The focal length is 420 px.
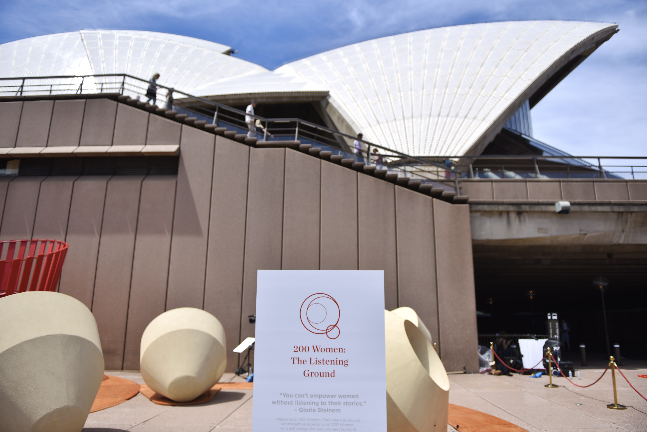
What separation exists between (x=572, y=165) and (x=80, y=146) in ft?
52.3

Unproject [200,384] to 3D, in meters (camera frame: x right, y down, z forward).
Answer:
(-2.13, 2.93, 7.20)

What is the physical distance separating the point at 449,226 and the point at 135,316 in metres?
9.40

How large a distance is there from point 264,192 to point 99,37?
30669 mm

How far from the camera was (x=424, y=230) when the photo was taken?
40.2ft

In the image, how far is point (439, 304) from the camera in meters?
11.8

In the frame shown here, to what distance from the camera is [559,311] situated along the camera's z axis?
104 feet

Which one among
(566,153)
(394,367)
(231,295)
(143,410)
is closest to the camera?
(394,367)

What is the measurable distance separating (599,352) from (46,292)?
23317 mm

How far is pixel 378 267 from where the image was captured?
11.8 m

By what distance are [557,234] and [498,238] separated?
6.20ft

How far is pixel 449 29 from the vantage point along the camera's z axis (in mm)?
26453

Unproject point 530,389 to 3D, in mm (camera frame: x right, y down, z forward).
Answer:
(4628, 3874, 9297)

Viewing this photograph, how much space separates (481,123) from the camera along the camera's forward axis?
21469 millimetres

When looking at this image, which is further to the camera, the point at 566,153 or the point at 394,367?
the point at 566,153

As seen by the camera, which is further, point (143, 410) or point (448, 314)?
point (448, 314)

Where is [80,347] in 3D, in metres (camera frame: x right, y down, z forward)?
(-2.67, 1.44, 4.57)

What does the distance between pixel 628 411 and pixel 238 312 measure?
8782mm

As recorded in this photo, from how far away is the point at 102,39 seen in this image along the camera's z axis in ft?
111

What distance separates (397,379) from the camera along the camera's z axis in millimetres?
4555

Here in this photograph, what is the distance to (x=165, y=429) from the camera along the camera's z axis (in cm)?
566

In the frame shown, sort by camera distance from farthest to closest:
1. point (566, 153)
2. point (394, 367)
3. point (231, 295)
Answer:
1. point (566, 153)
2. point (231, 295)
3. point (394, 367)

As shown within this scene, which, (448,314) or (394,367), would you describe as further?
(448,314)
